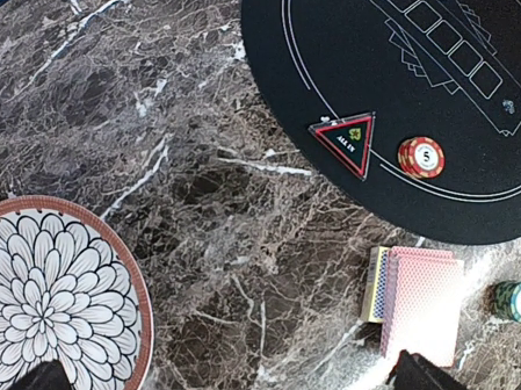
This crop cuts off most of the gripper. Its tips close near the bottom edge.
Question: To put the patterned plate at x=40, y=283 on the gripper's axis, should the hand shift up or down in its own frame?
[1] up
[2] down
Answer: [2] down

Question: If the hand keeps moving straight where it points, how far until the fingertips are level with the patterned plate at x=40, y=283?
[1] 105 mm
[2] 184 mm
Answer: [2] 184 mm

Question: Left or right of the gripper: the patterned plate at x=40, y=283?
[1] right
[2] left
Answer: [2] left

